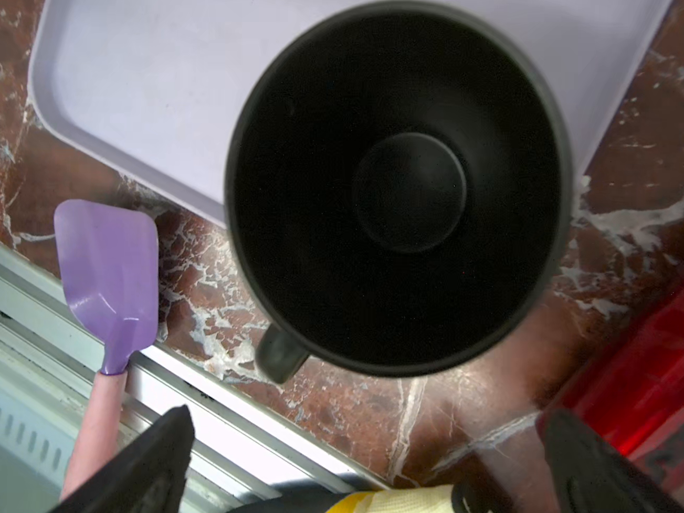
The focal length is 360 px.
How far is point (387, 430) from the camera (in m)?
0.206
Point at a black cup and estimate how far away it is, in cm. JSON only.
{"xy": [399, 174], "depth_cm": 18.2}
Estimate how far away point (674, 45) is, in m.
0.165
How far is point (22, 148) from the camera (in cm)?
24.0
